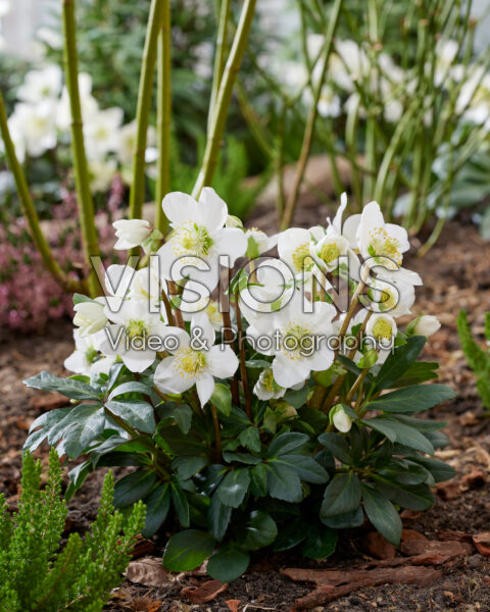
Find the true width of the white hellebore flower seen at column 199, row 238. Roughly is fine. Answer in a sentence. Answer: Measured across, the white hellebore flower seen at column 199, row 238 comes to 75 millimetres.
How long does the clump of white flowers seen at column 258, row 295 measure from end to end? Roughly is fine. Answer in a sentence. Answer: The span of the clump of white flowers seen at column 258, row 295 along its longest direction is 266 millimetres.
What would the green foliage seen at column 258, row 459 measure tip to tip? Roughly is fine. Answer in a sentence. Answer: Judging from the image, the green foliage seen at column 258, row 459 is about 339 millimetres long.
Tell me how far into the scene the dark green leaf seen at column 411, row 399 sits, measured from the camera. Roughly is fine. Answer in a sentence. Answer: From the viewpoint of this photo, the dark green leaf seen at column 411, row 399 is 822 millimetres away.
